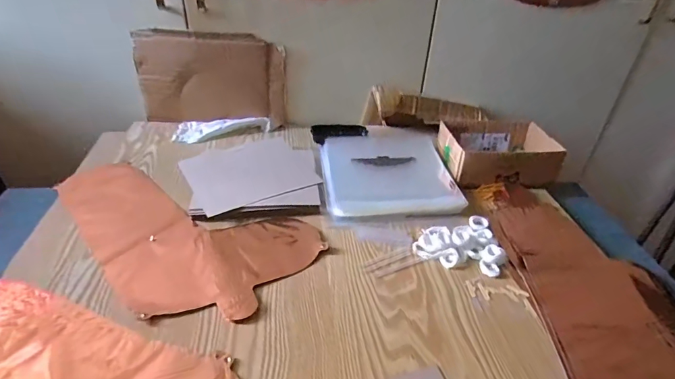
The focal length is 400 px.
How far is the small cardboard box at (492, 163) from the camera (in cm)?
74.8
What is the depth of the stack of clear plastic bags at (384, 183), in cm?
71.2
